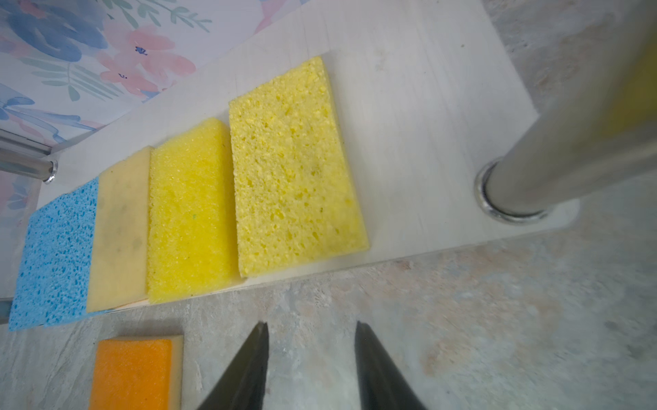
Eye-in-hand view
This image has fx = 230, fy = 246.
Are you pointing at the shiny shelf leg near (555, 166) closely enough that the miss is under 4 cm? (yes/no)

No

